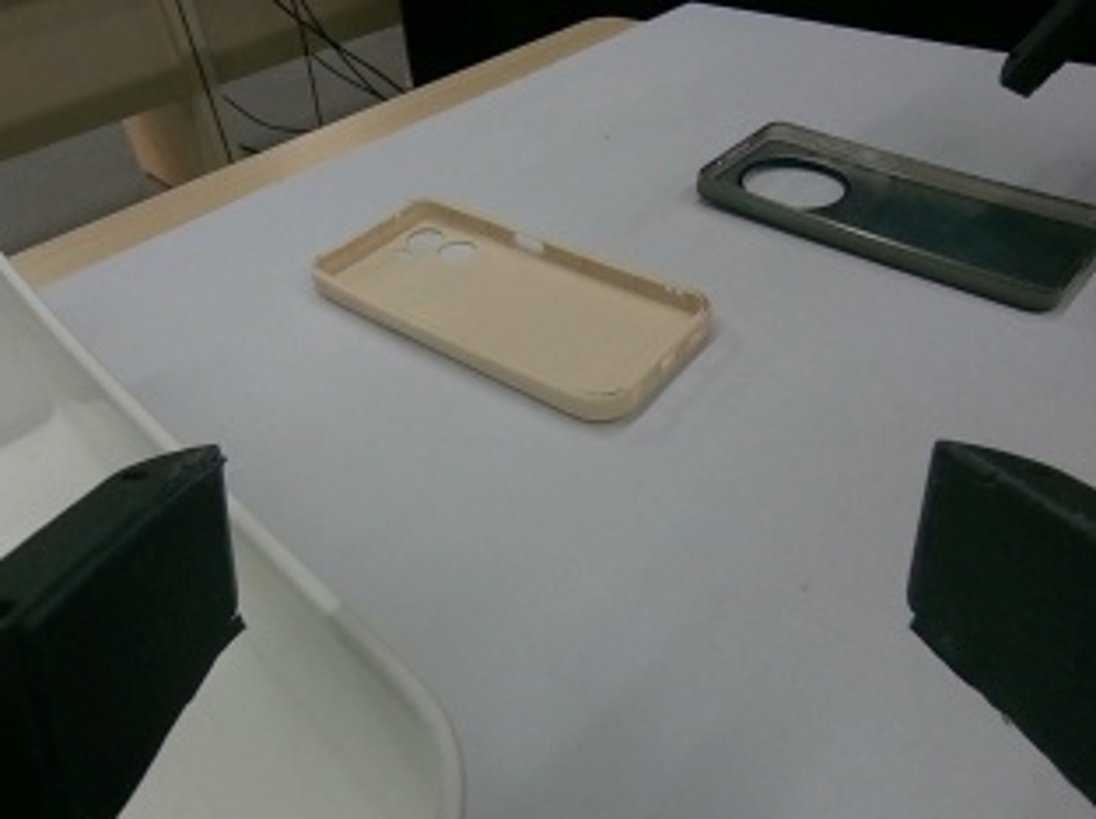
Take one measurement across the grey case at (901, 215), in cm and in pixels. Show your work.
True size: about 17.4 cm
Opposite edges: (709, 164), (1094, 267)
Size in the image = sqrt((1094 - 709)^2 + (267 - 164)^2) = 399 px
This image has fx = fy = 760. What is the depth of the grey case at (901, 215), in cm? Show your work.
Distance from the camera = focal length * true size / size in the image = 760 * 17.4 / 399 = 33.1 cm
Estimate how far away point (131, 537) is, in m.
0.071
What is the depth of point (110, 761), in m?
0.068
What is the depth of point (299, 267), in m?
0.364
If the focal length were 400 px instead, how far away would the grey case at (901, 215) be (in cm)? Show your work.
Distance from the camera = focal length * true size / size in the image = 400 * 17.4 / 399 = 17.4 cm
